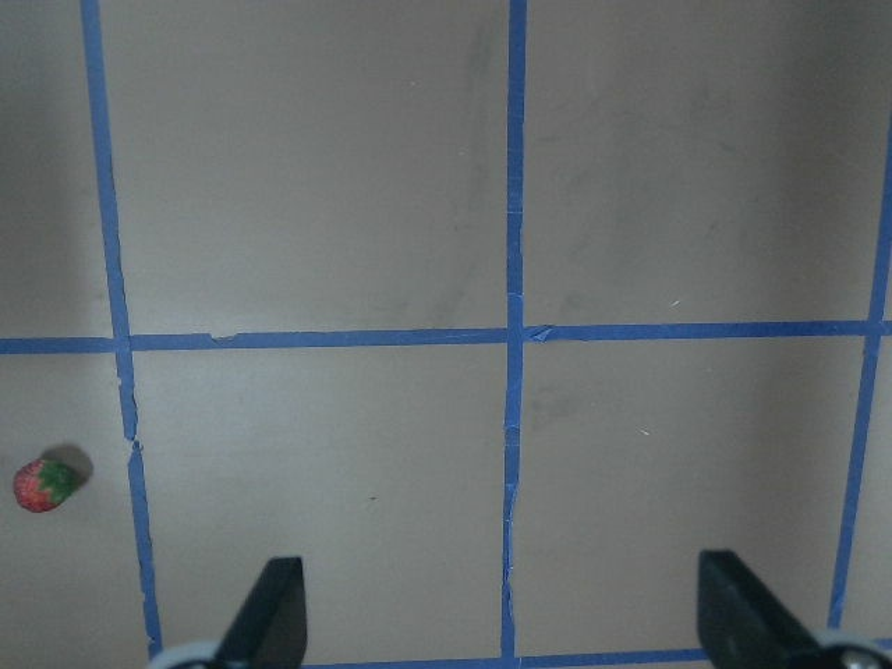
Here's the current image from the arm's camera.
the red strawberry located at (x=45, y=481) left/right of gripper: left
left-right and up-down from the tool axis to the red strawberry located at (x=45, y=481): 25.5 cm to the left, 5.2 cm down
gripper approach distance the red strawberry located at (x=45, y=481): 21.8 cm
